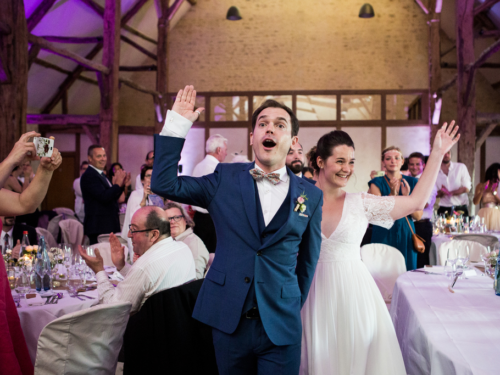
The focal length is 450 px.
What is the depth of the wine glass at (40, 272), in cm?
275.6
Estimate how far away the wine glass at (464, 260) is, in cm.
261.7
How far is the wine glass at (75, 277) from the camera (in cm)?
285.9
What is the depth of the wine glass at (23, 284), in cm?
282.6
